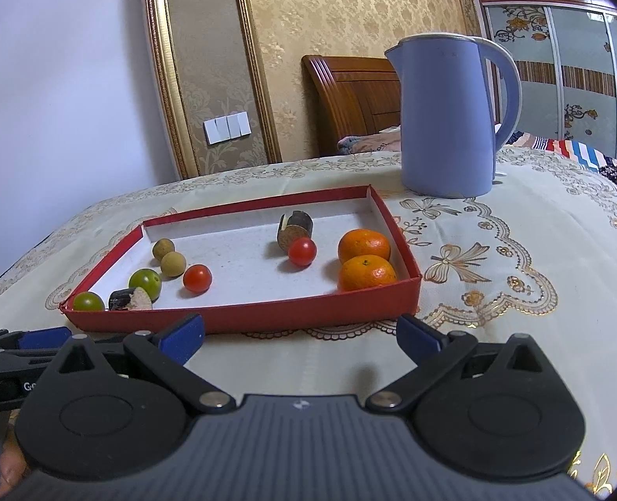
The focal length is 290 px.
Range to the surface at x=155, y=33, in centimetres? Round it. The surface at x=155, y=33 sits about 69 cm away.
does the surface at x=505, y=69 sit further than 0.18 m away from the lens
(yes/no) Yes
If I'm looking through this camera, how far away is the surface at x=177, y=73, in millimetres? About 803 mm.
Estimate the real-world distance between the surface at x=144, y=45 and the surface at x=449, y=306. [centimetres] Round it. approx 120 cm
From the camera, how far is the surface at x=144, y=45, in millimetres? Its depth is about 749 mm.
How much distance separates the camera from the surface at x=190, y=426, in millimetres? About 47 mm from the camera.
